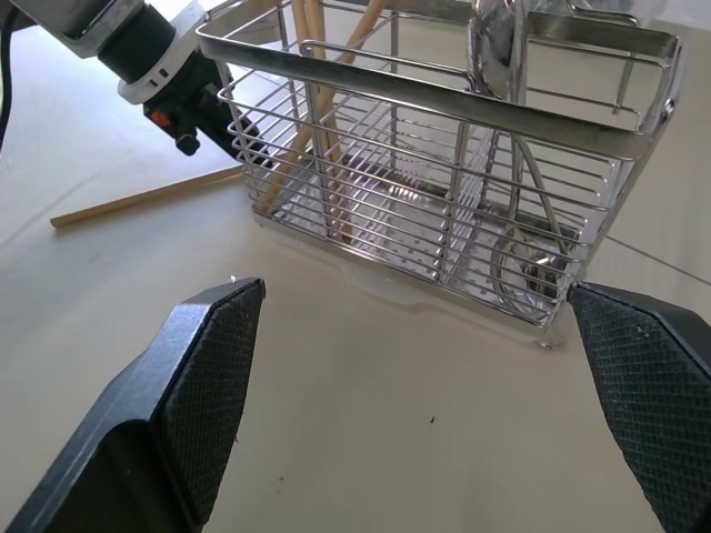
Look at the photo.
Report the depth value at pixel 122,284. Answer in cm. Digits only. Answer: 30.3
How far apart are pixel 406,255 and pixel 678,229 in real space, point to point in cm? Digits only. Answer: 20.0
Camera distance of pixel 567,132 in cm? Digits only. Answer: 15.0
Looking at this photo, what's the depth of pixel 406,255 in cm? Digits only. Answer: 29.9
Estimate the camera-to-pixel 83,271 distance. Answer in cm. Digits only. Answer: 31.3
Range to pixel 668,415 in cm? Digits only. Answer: 6.8
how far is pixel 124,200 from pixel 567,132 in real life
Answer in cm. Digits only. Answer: 33.2
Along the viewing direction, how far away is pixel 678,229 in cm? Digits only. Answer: 31.2
